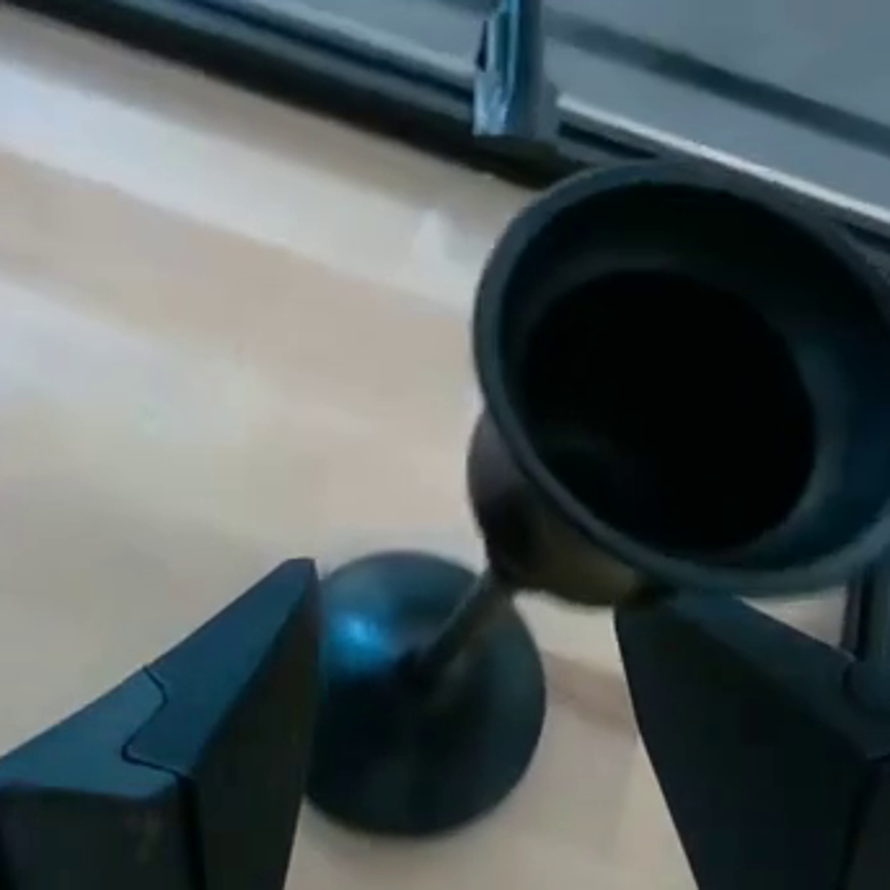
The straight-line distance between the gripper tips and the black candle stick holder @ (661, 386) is 4.4 centimeters.
